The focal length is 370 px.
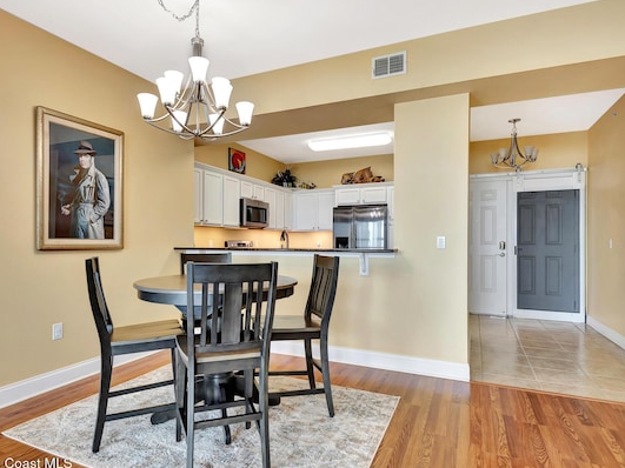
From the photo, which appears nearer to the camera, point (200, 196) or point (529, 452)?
point (529, 452)

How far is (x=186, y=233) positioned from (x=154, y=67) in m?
1.68

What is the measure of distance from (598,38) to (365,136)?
292 centimetres

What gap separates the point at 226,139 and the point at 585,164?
490cm

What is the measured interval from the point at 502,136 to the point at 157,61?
478 cm

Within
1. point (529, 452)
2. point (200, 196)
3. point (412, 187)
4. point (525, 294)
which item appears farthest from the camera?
point (525, 294)

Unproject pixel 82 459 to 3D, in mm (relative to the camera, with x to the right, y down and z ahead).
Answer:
(-1143, 1121, 1794)

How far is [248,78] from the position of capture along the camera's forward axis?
3.60 m

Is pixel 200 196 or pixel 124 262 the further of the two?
pixel 200 196

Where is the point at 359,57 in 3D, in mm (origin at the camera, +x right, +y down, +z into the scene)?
(395, -1507, 3217)

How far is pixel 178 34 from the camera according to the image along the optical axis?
2829 millimetres

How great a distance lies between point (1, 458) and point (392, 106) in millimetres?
3608

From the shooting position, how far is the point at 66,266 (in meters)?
2.82

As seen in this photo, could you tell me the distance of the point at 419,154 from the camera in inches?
128

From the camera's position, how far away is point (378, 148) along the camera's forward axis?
603 cm

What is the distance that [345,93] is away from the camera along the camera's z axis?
3259 mm

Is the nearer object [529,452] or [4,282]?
[529,452]

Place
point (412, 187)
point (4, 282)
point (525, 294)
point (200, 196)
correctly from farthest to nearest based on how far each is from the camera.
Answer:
point (525, 294), point (200, 196), point (412, 187), point (4, 282)

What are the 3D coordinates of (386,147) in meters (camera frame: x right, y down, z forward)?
(1.15, -1.36, 5.96)

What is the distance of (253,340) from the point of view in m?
1.84

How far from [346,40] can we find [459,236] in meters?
1.82

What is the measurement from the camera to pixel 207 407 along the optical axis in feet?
5.95

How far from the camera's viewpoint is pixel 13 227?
247 centimetres
